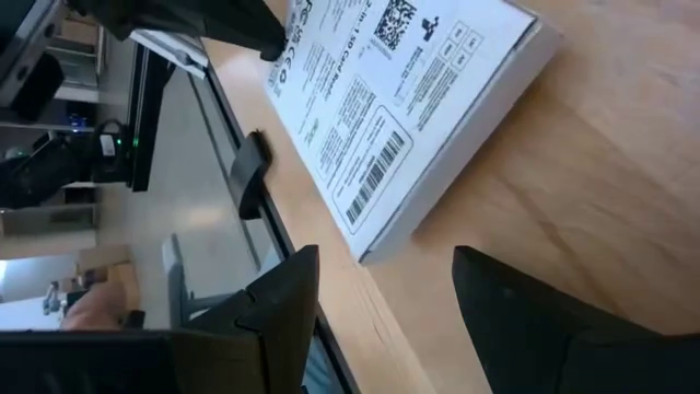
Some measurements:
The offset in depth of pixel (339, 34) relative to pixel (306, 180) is -4.9 centimeters.
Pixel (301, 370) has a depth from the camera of 8.5 centimeters.
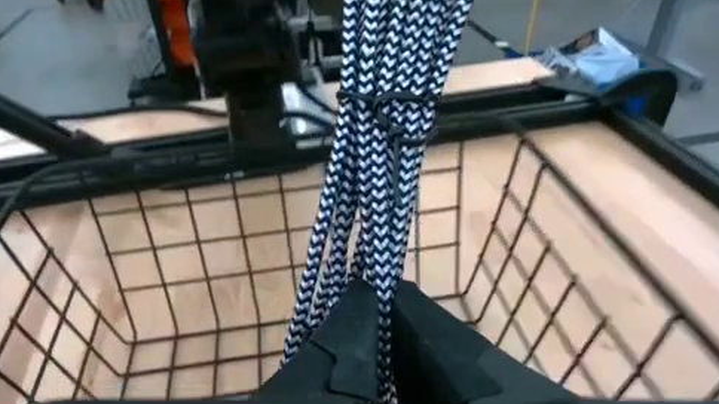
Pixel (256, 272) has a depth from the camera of 36.7 centimeters.
